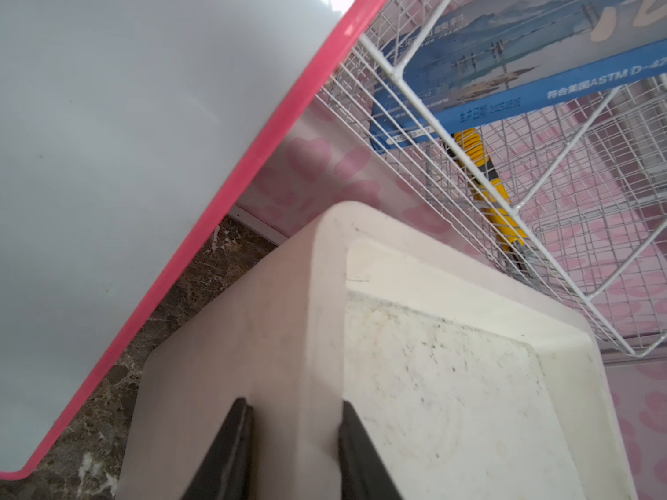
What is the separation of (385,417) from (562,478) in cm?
15.4

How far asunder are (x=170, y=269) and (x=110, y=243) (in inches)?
0.82

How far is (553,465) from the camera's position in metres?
0.203

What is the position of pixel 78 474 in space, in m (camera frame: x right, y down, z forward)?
(-0.206, 0.170, 0.212)

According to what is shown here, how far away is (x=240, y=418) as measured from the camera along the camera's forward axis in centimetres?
7.8

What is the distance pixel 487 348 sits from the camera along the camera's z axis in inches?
7.93

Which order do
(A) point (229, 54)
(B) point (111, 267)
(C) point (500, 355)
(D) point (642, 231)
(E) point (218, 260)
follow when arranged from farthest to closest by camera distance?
(D) point (642, 231)
(E) point (218, 260)
(C) point (500, 355)
(B) point (111, 267)
(A) point (229, 54)

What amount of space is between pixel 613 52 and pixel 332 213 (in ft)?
0.454

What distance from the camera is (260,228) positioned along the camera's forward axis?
1.381 feet

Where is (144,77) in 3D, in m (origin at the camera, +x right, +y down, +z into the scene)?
(-0.048, -0.041, 0.068)

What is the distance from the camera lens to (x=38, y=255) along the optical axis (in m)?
0.089

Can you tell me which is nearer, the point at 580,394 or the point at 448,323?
the point at 448,323

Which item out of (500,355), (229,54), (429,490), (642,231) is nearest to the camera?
(229,54)

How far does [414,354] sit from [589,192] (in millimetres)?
318

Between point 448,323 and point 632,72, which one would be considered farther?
point 448,323

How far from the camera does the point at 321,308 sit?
85 mm

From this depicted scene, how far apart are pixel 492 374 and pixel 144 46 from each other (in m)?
0.224

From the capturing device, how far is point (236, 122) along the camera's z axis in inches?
2.93

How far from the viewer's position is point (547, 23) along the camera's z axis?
0.164m

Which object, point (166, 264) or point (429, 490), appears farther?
point (429, 490)

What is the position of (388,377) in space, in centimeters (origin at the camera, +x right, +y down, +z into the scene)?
(2.3, 5.4, 13.8)

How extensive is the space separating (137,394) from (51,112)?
0.887 ft

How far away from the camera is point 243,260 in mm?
384
